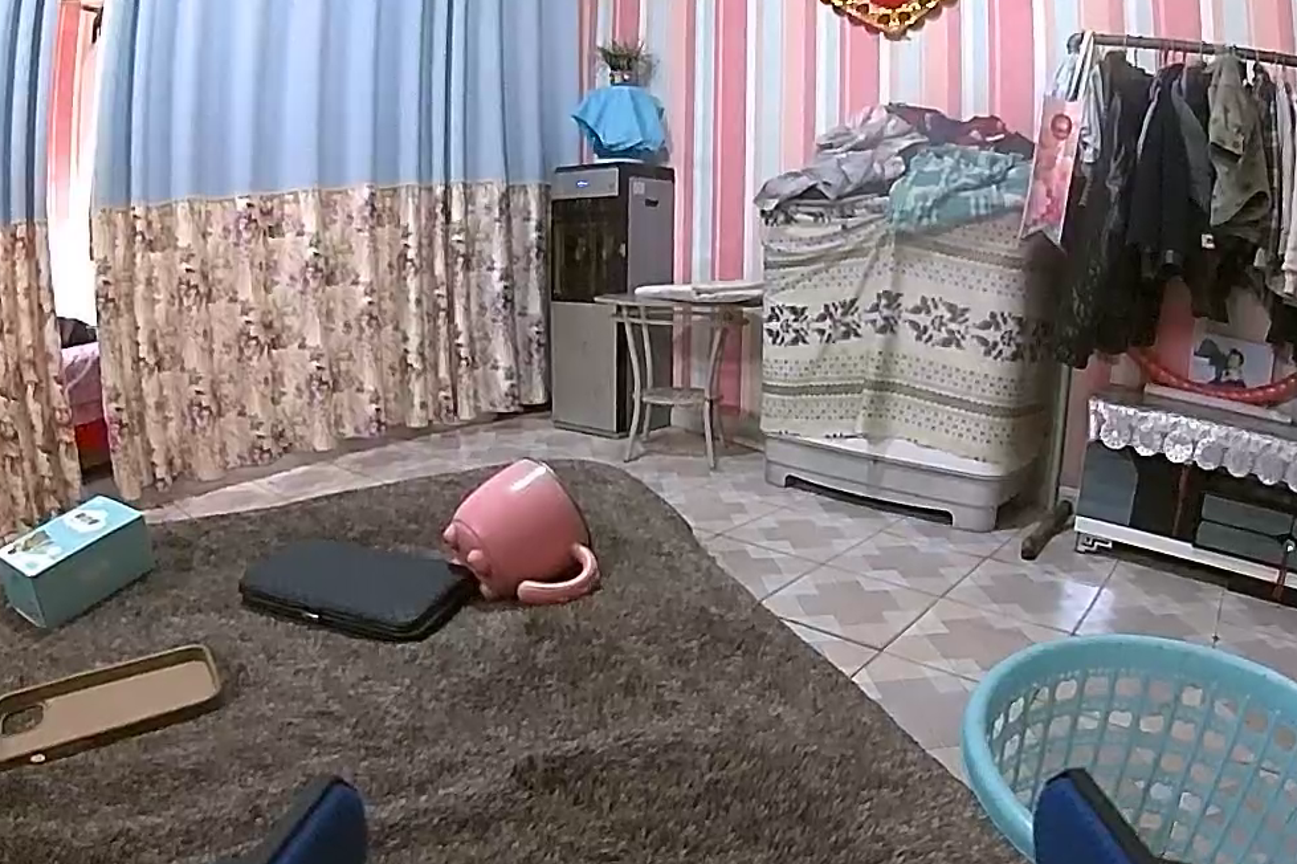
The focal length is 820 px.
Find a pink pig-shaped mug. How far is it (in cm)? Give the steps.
Location: (519, 532)
Opposite edges: (477, 580), (577, 507)
Span in pixels = √((577 − 477)² + (580 − 507)²) = 124 px
Real span ≈ 7.6 cm
Depth = focal length × real span ÷ span in pixels = 820 × 7.6 ÷ 124 = 50.3 cm
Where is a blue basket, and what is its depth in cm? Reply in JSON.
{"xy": [1240, 777], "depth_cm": 41.5}
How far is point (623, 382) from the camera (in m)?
2.96
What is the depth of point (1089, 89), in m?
1.58
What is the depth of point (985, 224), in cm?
183.4
